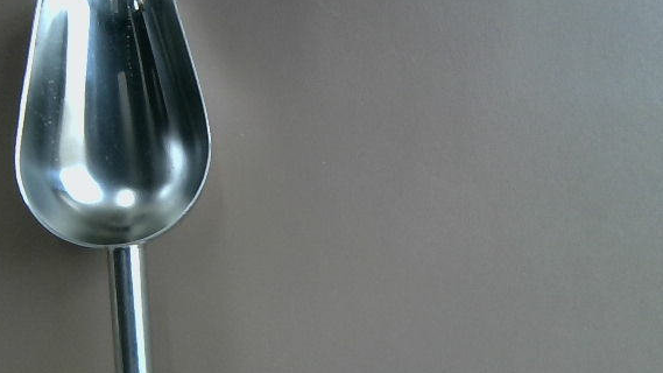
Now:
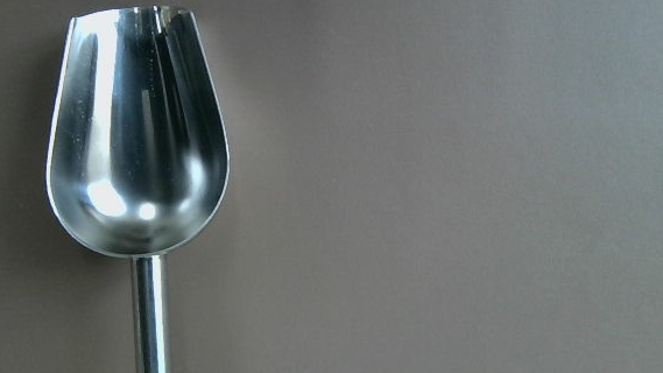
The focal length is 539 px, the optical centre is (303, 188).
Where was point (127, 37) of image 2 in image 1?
[101, 12]
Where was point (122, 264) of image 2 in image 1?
[100, 254]
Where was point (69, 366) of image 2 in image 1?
[48, 361]
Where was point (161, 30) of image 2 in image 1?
[138, 6]
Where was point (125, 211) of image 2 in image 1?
[101, 198]
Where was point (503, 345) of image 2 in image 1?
[504, 334]
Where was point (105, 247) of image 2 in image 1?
[79, 237]
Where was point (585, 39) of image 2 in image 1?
[591, 10]
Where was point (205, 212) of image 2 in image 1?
[186, 199]
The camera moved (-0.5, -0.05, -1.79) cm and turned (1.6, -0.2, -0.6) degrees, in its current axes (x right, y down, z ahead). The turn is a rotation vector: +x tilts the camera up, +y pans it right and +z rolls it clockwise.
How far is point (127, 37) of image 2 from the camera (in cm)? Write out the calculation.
Match in image 1: (101, 12)
Lens distortion: small
With the camera's turn undone = (101, 12) rotated by (-1.6, 0.2, 0.6) degrees = (107, 27)
Shift in x = 107 - 127 = -20 px
Pixels from centre = 107 - 303 = -196 px
Depth = (focal length · move right - pixels from centre · move ahead) / shift = (539 · (-0.5) - (-196) · (-1.79)) / (-20) = (-269.5 - 350.84) / (-20) = -620.34 / (-20) = 31.0 cm
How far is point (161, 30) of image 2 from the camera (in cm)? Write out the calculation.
Match in image 1: (138, 6)
Lens distortion: small
With the camera's turn undone = (138, 6) rotated by (-1.6, 0.2, 0.6) degrees = (143, 21)
Shift in x = 143 - 161 = -18 px
Pixels from centre = 143 - 303 = -160 px
Depth = (focal length · move right - pixels from centre · move ahead) / shift = (539 · (-0.5) - (-160) · (-1.79)) / (-18) = (-269.5 - 286.4) / (-18) = -555.9 / (-18) = 30.9 cm
